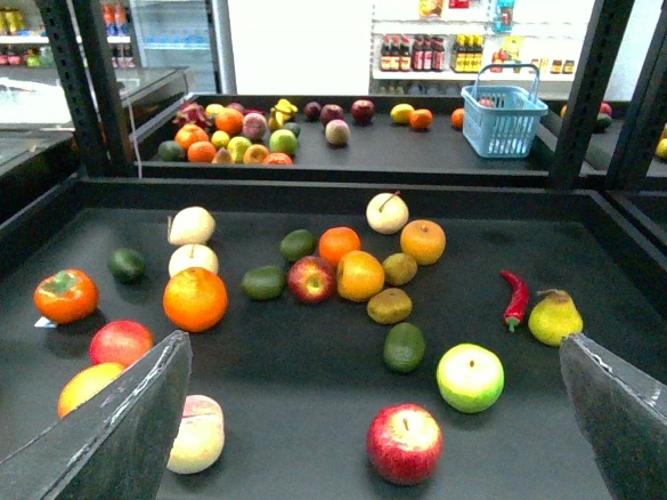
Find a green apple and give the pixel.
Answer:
[471,377]

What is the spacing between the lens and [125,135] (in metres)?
1.106

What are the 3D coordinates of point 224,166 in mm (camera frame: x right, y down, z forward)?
(-284, -218, 1179)

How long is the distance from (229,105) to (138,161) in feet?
2.805

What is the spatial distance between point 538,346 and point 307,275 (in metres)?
0.378

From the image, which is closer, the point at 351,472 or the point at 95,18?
the point at 351,472

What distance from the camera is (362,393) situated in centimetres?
61.5

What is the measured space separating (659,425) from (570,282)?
2.789ft

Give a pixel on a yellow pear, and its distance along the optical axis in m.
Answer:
[554,316], 0.680 m

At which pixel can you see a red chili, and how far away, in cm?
(517,297), 76.3 cm

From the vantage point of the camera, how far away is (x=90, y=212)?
3.566 feet

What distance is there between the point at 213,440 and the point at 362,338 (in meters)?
0.279

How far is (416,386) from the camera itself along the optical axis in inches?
24.54

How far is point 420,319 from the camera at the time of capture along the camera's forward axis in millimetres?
747

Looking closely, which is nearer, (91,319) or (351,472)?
(351,472)

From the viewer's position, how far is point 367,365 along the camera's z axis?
658mm

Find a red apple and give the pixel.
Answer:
(404, 441)

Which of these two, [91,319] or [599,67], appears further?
[599,67]

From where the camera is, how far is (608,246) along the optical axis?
918mm

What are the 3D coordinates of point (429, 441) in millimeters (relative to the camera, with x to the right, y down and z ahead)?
(103, 207, 489)

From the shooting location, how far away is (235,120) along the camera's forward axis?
166.7 centimetres
